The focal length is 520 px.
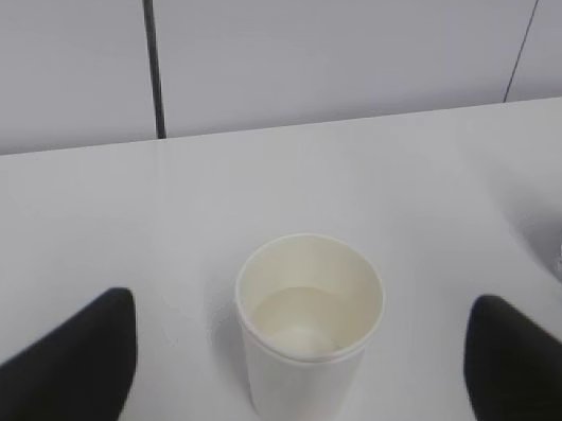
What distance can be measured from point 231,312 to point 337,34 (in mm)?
262

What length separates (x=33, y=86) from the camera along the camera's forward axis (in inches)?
16.61

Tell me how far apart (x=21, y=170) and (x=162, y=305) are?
189 mm

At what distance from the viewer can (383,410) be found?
0.284 m

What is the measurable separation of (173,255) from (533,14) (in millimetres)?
404

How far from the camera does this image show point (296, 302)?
309mm

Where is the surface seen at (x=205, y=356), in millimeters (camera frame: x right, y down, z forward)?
(-43, 83, 306)

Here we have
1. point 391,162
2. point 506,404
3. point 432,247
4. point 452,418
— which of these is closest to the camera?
point 506,404

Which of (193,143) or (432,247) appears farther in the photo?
(193,143)

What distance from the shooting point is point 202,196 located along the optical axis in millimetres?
413

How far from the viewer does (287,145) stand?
18.46 inches

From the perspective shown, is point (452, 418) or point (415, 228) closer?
point (452, 418)

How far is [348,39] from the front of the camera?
1.499 ft

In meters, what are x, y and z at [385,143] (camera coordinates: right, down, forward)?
(0.097, -0.062, 0.477)

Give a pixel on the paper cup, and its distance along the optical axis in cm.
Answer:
[308, 327], 32.2 cm

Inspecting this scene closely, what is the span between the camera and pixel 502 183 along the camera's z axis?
437 millimetres

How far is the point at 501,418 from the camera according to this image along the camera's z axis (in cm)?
9.4

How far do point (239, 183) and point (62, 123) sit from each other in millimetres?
162
